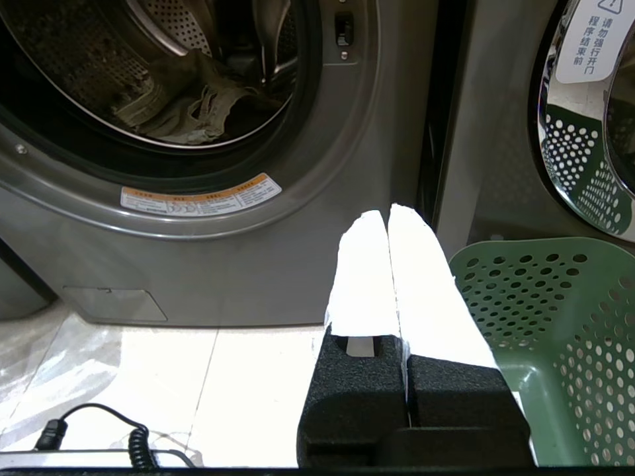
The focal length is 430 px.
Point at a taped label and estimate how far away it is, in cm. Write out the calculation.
Pixel: (230, 200)
Endpoints: (122, 206), (281, 190)
Apparent size = sqrt((281 - 122)**2 + (206 - 190)**2) = 160 px
Real size ~ 24.4 cm
Depth = focal length * real size / apparent size = 430 * 24.4 / 160 = 65.6 cm
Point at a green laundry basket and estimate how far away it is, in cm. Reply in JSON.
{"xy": [577, 316], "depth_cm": 68.4}
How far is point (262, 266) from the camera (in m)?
0.706
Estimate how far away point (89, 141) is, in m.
0.615
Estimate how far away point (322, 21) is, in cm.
46.0
